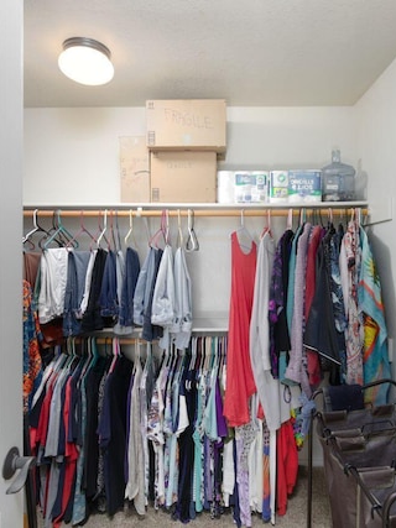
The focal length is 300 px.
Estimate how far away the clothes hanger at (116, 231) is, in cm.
197.2
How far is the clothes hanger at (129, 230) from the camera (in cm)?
192.7
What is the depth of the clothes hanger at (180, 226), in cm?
190.9
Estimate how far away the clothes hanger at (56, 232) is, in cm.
191.2
